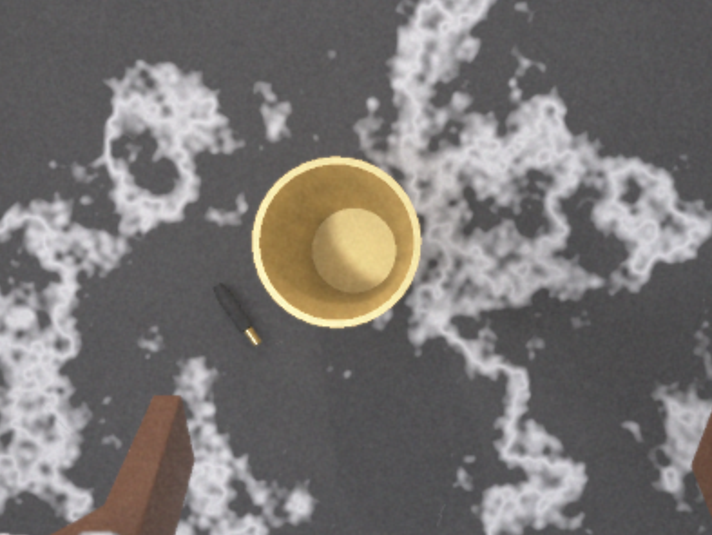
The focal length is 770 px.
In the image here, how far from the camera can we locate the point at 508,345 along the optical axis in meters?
0.41

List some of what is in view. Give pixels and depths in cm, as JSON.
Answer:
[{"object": "cup", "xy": [336, 242], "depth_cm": 41.8}, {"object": "plug", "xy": [236, 312], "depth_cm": 41.7}]

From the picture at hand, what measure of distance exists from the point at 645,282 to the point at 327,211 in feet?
0.57

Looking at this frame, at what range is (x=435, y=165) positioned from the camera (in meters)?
0.42

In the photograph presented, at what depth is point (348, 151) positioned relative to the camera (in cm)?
42.2

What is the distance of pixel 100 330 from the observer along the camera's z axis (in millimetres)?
433

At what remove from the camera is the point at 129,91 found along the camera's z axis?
434mm

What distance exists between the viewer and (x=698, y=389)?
40.2cm

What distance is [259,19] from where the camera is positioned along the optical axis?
0.43m

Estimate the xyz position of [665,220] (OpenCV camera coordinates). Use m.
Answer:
(0.165, -0.025, 0.406)

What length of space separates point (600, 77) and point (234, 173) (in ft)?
0.67

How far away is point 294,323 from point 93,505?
155mm

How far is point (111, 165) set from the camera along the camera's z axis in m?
0.43

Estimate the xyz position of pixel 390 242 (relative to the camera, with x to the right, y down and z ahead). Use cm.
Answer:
(1.9, -1.3, 41.5)
